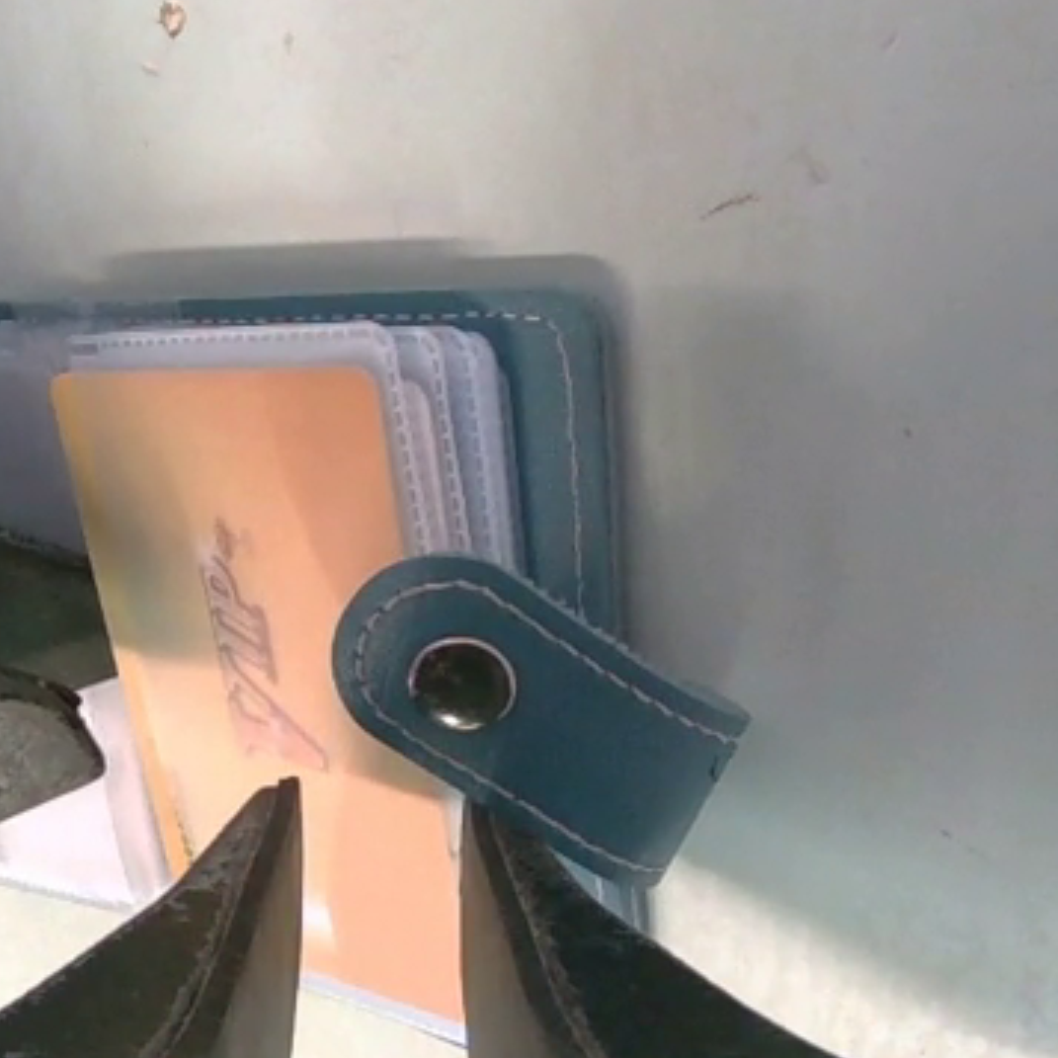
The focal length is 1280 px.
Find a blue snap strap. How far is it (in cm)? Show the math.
Pixel: (549, 715)
Opposite edges: (351, 604), (698, 810)
Apparent span = sqrt((698 - 351)^2 + (810 - 604)^2) = 404 px
Actual span: about 4.2 cm
Distance from the camera = focal length * actual span / apparent span = 1280 * 4.2 / 404 = 13.3 cm
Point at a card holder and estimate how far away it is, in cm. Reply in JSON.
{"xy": [567, 446], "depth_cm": 12.8}
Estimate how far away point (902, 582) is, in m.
0.115
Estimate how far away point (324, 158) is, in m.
0.140
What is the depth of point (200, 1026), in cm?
8.0
